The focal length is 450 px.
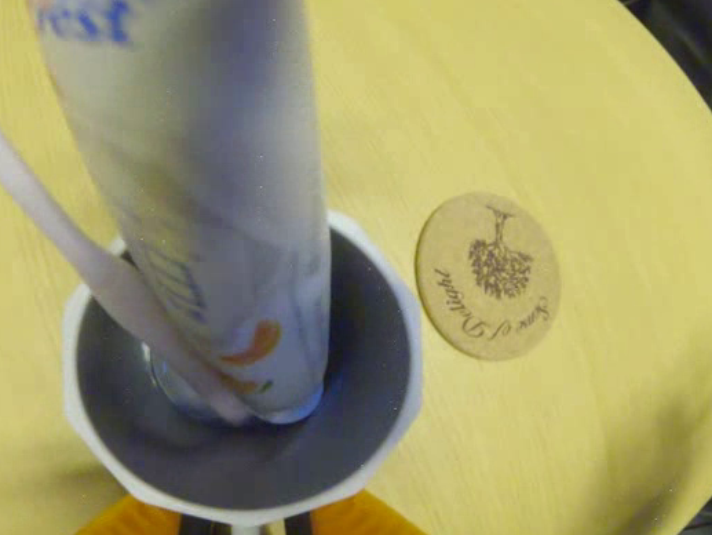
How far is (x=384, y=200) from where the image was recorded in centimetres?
24.8

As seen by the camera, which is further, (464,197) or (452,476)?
(464,197)

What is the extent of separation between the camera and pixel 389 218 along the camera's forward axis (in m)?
0.246

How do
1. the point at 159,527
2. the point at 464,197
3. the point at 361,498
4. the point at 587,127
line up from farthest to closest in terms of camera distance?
the point at 587,127, the point at 464,197, the point at 361,498, the point at 159,527

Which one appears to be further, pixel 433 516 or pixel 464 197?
pixel 464 197

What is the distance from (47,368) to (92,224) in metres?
0.090

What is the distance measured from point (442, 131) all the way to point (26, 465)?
33.0 centimetres

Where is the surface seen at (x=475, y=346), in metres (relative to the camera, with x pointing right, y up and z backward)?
(0.070, -0.049, -0.241)

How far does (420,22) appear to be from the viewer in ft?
0.993

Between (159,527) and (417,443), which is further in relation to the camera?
(417,443)

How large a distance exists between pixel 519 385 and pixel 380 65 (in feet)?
0.810

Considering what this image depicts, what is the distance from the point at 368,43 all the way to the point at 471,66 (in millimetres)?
83

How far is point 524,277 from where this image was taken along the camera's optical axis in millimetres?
262

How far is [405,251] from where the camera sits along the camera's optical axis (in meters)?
0.244

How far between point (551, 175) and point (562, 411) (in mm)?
179

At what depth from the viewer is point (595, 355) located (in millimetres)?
269

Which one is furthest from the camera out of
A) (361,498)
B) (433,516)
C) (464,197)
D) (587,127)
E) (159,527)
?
(587,127)

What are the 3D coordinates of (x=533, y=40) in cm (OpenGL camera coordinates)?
(18.5, 23.5, -34.2)

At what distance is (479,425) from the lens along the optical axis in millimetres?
233

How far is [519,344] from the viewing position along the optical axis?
0.251 metres

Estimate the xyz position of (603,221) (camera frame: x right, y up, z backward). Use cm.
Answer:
(19.4, 4.0, -29.9)

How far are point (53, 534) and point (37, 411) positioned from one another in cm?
8.1

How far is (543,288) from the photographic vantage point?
0.870 feet
